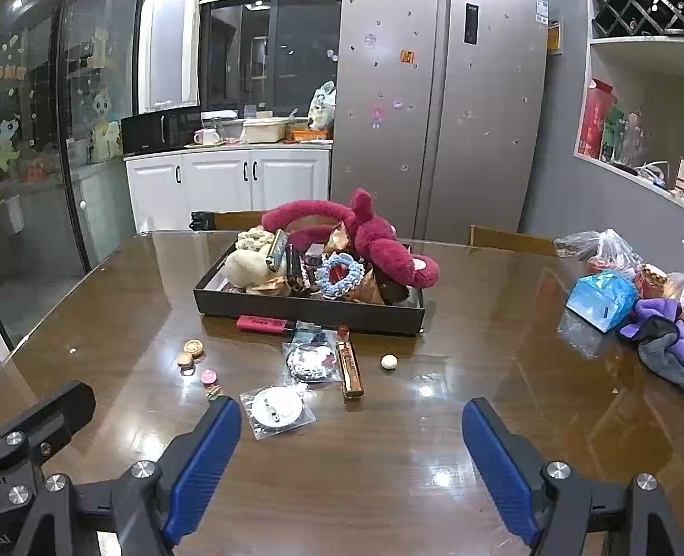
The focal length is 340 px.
1. Does the camera see the pink marker at column 261, row 322 at a greater distance than the bagged white disc at column 278, row 406? Write 1 for yes and 0 for no.
1
2. Estimate how far from the lens the pink plush toy at column 379, row 237 is. Answer in cm.
47.5 cm
3. What depth does the camera see the gold tube at column 349, row 368 at? Answer in cm.
36.6 cm
4. Is the blue scrunchie at column 340, row 274 in excess of 28 cm from the lens? Write 1 for yes and 0 for no.
1
5. Which one is deeper in the image, the blue pouch at column 602, row 298 or the surface at column 564, row 424?
The blue pouch at column 602, row 298
6. What's nearer the camera in this picture, the black tray at column 302, row 313 or the surface at column 497, row 279?
The black tray at column 302, row 313
7. Between the surface at column 386, row 105 and the surface at column 375, row 453, what's closest to the camera?
The surface at column 375, row 453
